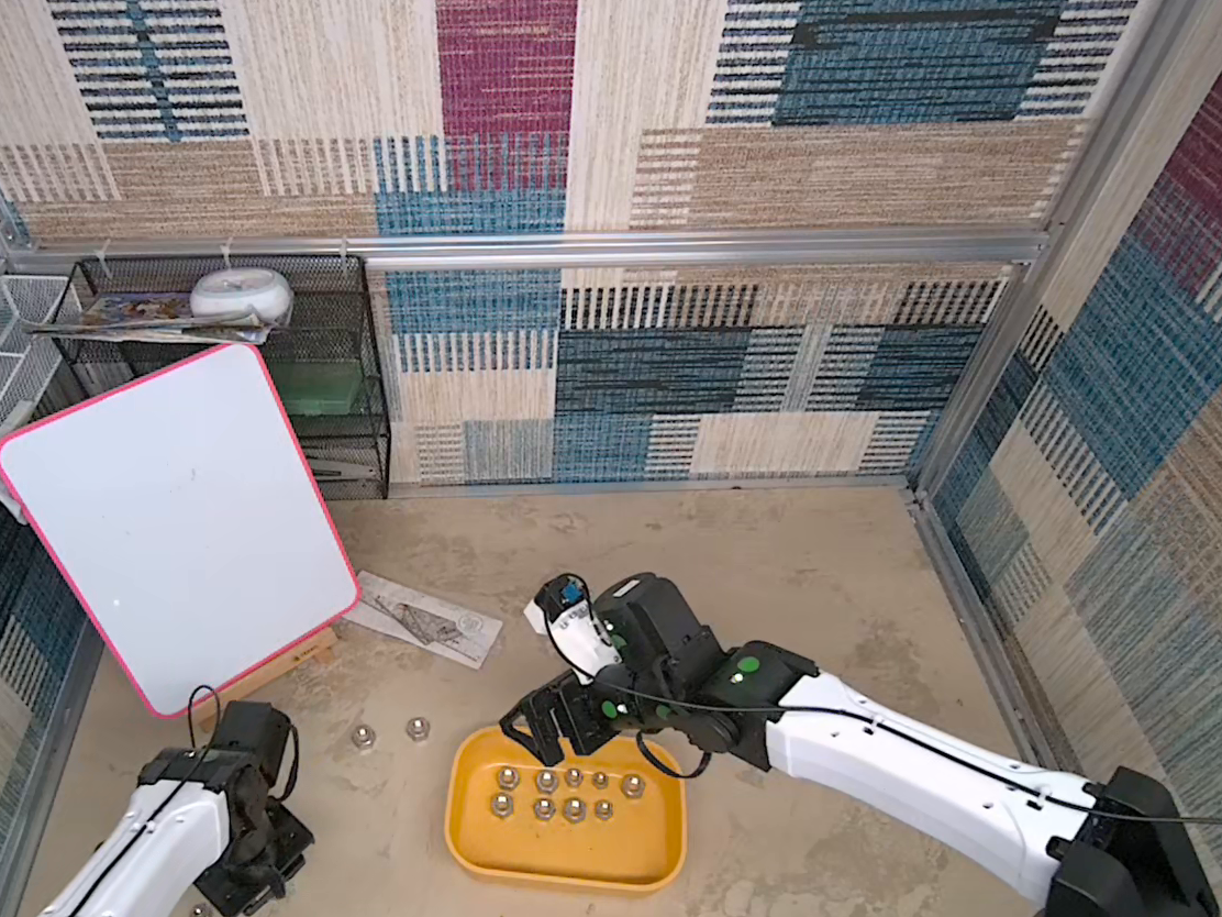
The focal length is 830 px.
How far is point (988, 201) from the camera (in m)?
0.942
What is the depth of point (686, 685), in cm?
62.5
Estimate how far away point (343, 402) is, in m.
0.962
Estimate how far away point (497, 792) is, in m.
0.925
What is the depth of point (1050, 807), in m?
0.461
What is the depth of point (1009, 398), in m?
1.069
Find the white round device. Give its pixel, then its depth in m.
(255, 295), 0.902 m
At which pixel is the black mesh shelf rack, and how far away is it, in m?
(137, 320), 0.927 m
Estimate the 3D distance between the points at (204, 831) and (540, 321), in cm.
73.9
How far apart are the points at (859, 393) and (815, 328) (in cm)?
13.9
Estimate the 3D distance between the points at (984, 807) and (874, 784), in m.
0.062
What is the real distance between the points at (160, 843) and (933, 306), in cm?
105.3
